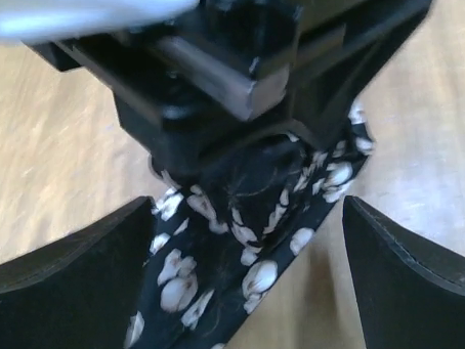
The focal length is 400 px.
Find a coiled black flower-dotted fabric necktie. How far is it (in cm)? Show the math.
Position in the image: (223, 247)
Edge pixels: (168, 192), (277, 278)
Size in pixels = √((277 - 168)² + (278 - 192)²) = 139 px
Physical size ≈ 6.4 cm
Distance from the camera = focal length × physical size / size in pixels = 400 × 6.4 / 139 = 18.4 cm
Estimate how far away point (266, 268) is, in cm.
16.5
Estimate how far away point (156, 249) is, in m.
0.173
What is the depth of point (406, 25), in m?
0.129
